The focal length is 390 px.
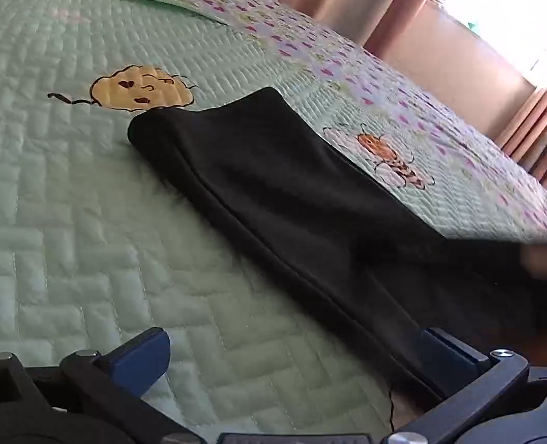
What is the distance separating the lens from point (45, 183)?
17.5 cm

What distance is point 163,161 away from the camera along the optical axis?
8.63 inches

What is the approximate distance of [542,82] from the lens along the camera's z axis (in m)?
1.69

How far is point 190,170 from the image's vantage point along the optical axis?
8.48 inches

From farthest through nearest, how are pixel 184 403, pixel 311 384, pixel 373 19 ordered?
1. pixel 373 19
2. pixel 311 384
3. pixel 184 403

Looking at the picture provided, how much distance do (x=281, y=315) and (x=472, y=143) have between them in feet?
2.96

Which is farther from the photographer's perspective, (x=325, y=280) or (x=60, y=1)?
(x=60, y=1)

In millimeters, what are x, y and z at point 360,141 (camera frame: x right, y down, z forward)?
(102, -95, 441)

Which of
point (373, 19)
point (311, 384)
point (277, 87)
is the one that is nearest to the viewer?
point (311, 384)

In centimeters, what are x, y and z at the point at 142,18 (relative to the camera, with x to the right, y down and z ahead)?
(-16.7, -25.5, 41.9)

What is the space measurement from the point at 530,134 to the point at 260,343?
228.1 cm

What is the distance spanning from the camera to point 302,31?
0.85 metres

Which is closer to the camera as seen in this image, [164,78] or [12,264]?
[12,264]

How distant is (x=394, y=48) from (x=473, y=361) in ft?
7.10

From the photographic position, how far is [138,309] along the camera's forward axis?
154 millimetres

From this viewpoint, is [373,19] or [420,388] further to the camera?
[373,19]

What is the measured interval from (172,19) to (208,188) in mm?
378

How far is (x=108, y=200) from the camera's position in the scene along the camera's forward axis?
190 mm

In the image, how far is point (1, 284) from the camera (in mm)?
127

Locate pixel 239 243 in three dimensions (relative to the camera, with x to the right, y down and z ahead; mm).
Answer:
(-18, 11, 203)

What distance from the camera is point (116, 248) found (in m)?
0.17

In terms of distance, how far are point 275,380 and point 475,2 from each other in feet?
8.98

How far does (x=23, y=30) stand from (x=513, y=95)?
2.31 meters
